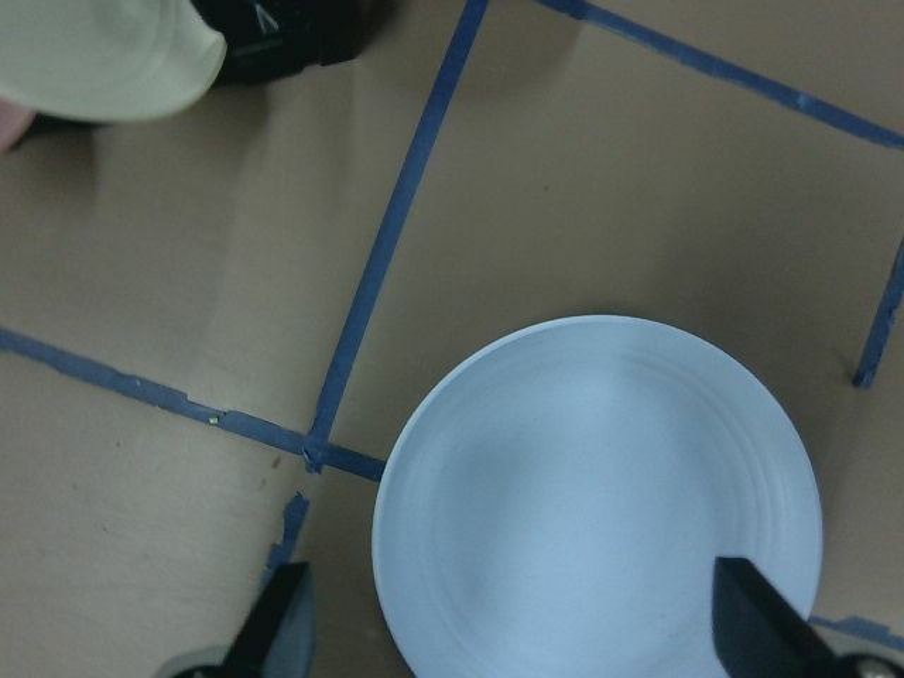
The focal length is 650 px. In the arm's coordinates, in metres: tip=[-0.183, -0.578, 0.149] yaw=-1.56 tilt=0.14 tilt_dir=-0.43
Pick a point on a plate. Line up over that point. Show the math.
Plate: at (567, 488)
Spot straight below the gripper: (463, 471)
Gap right in the picture ≈ 0.050 m
Gap up in the picture ≈ -0.010 m
Picture right, in the arm's axes = (cos(yaw), sin(yaw)) = (cos(-1.56), sin(-1.56)) = (0.011, -1.000)
Picture up, in the arm's axes = (-sin(yaw), cos(yaw)) = (1.000, 0.011)
Move = gap right × picture right + gap up × picture up = 0.050 × (0.011, -1.000) + (-0.010) × (1.000, 0.011) = (-0.009, -0.050) m
Target = tip + move = (-0.183, -0.578) + (-0.009, -0.050) = (-0.192, -0.628) m
Distance to move = √((-0.009)² + (-0.050)²) = 0.051 m
Already lined up (within 0.02 m)? 0.051 ≥ 0.02, so no
